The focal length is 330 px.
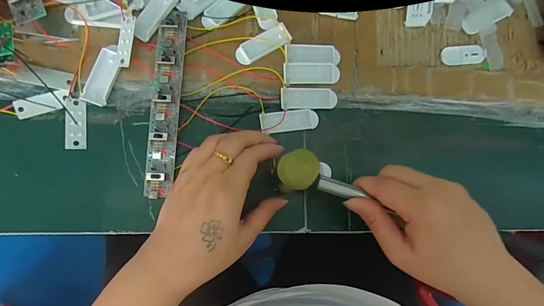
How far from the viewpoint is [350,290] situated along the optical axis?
1.423 feet

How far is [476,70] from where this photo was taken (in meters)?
0.357

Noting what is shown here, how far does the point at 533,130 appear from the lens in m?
0.363

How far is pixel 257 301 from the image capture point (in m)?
0.400

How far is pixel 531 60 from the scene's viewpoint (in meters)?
0.364

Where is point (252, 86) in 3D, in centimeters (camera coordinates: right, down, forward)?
(-2.0, -6.5, 32.0)

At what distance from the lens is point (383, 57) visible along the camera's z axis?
0.348 m

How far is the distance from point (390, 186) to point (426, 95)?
144 mm

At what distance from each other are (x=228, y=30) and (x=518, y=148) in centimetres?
33.9

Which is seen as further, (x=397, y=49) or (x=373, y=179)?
(x=397, y=49)

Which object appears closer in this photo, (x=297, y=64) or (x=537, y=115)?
(x=297, y=64)

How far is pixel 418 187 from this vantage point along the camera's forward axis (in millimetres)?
246

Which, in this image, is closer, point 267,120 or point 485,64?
point 267,120

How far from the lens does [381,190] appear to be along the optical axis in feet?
0.856

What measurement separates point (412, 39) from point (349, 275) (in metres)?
0.351

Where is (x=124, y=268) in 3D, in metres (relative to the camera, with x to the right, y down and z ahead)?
(-0.115, 0.090, 0.256)

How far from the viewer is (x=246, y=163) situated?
10.63 inches

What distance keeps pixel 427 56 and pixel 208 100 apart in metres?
0.236

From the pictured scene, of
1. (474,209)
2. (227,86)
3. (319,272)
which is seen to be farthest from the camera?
(319,272)

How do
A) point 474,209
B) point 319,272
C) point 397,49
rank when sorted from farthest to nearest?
point 319,272 > point 397,49 > point 474,209

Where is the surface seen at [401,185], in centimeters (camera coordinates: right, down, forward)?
(10.0, 2.5, 25.3)

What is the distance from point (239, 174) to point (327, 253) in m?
0.322

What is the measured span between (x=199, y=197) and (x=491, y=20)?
35.6 centimetres
